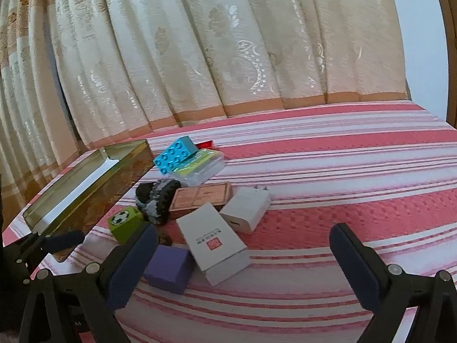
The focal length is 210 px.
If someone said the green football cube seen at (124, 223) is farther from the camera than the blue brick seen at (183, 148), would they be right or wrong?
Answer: wrong
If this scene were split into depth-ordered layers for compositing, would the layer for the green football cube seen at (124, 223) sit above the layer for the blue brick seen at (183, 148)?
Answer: yes
